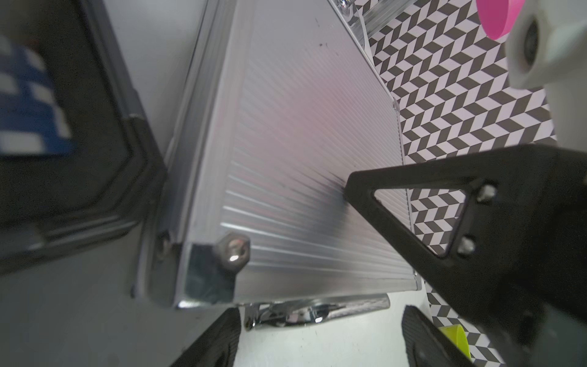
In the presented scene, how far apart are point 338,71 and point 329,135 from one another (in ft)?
0.196

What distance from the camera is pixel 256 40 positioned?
0.098 m

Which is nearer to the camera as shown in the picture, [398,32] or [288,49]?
[288,49]

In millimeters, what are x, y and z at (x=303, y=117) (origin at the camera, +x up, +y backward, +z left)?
(38, -115, 0)

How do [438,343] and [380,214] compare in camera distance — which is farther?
[380,214]

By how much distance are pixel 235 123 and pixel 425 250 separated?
0.330ft

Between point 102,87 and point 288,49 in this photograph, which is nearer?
point 102,87

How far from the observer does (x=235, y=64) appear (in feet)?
0.279

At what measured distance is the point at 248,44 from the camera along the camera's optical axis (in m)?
0.093

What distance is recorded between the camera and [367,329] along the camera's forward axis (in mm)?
231

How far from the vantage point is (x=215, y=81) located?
0.078m

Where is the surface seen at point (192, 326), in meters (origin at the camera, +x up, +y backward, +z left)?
(-0.065, -0.104, 0.056)

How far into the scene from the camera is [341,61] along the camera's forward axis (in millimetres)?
163

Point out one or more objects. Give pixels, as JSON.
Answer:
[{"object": "chrome handle", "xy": [349, 305]}]

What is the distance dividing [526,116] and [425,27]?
0.937ft

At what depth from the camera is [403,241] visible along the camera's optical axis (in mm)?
104

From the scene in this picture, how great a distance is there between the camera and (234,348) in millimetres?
85

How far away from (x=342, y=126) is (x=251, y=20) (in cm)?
8.0
